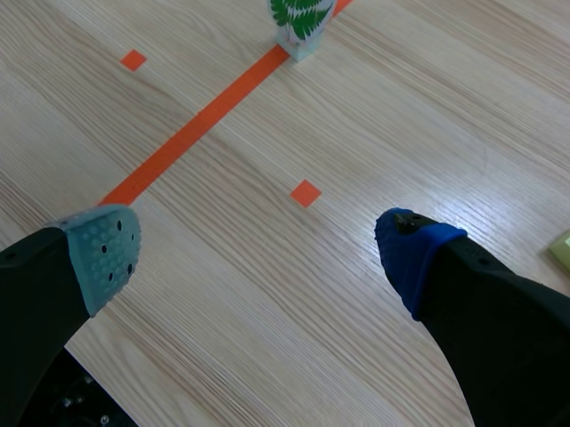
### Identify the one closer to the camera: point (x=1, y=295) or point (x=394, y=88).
point (x=1, y=295)

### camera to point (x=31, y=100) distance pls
about 32.5 cm

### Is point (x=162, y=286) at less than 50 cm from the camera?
yes

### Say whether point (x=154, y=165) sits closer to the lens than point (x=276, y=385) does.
no

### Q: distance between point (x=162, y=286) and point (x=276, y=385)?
about 11.4 cm

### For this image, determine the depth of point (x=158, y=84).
about 33.7 cm

